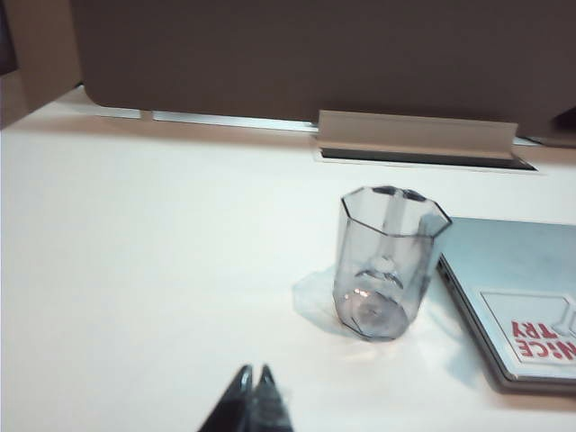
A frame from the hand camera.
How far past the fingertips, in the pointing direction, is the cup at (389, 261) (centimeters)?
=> 17.2 centimeters or so.
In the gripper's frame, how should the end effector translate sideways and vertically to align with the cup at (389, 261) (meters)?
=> Go 0.073 meters right and 0.087 meters down.
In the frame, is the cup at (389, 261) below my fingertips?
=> No.
